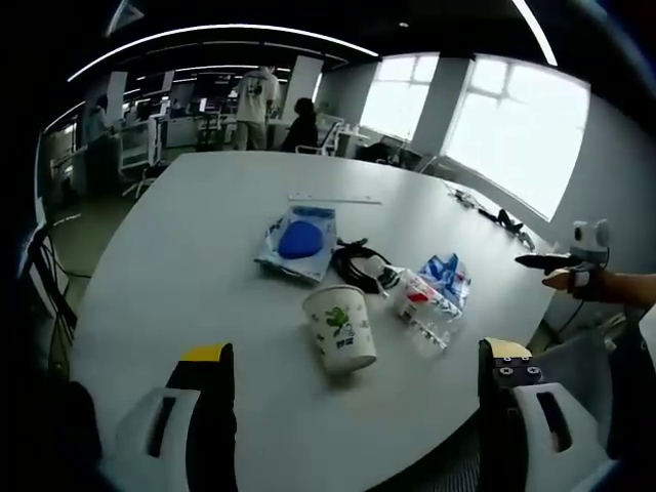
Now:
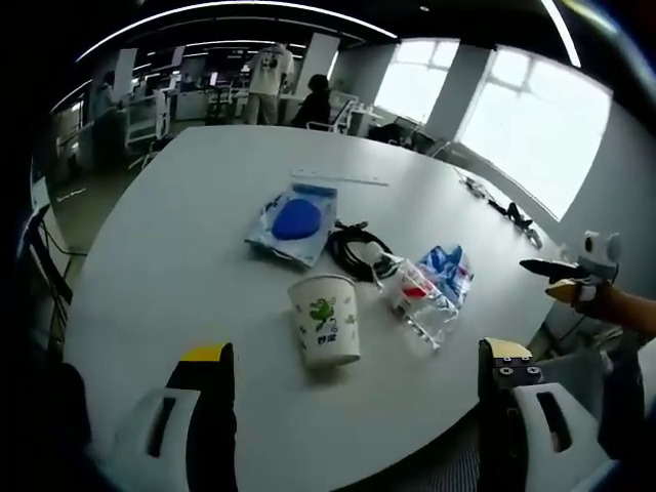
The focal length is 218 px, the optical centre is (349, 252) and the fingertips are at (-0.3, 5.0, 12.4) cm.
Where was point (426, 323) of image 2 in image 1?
[433, 325]
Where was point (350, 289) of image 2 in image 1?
[360, 298]
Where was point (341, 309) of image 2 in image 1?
[355, 315]
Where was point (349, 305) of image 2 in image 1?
[361, 312]
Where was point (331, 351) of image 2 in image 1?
[350, 353]
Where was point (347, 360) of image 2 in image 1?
[364, 362]
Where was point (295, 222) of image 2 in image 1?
[299, 243]
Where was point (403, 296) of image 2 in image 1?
[409, 301]
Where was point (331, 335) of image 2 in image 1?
[349, 339]
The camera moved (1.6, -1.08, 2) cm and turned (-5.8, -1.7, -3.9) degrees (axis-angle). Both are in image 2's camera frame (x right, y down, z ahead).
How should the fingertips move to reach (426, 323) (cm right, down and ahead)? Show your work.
Same point in image 1: (433, 325)
Lens distortion: too large to triangulate
Depth ~ 25.1 cm
Right of the camera ~ 9.7 cm
Down from the camera ~ 8.9 cm
From the fingertips = (right, down, depth) - fingertips = (9.7, 8.9, 25.1) - (-0.3, 5.0, 12.4) = (10.0, 3.9, 12.7) cm
Between the fingers? no
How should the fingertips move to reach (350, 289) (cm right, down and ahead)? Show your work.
Same point in image 1: (360, 298)
Lens distortion: small
Without the rotation = (360, 298) rotated by (5.8, 1.7, 3.9) degrees = (364, 276)
Parallax in x = 364 - 350 = 14 px
Pixels from centre = 364 - 349 = 15 px
Depth = (focal length * move right - pixels from centre * move ahead) / parallax = (218 * 1.6 - 15 * 2) / 14 = (348.8 - 30) / 14 = 318.8 / 14 = 22.8 cm
Right of the camera = (x - centre x) * depth / focal length = (350 - 349) * 22.8 / 218 = 0.1 cm
Down from the camera = (y - centre y) * depth / focal length = (289 - 252) * 22.8 / 218 = 3.9 cm
From the fingertips = (right, down, depth) - fingertips = (0.1, 3.9, 22.8) - (-0.3, 5.0, 12.4) = (0.4, -1.1, 10.4) cm
Between the fingers? no
